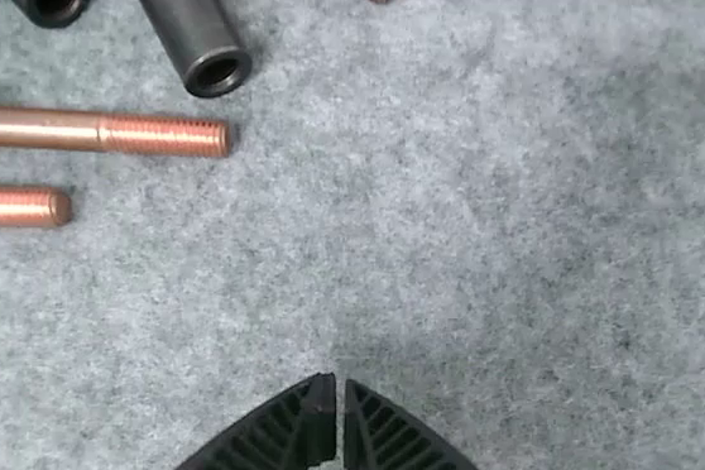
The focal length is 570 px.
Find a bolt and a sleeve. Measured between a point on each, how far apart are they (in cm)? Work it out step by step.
Bolt: pixel (94, 129), depth ~ 13.6 cm
Sleeve: pixel (195, 43), depth ~ 13.3 cm
Difference across the image ~ 3.1 cm
Depth difference = 13.6 - 13.3 = 0.3 cm
Distance = sqrt(difference across the image**2 + depth difference**2) = sqrt(3.1**2 + 0.3**2) = 3.1 cm
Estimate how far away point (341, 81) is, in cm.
14.7
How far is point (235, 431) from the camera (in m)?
0.106
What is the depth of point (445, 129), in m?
0.146
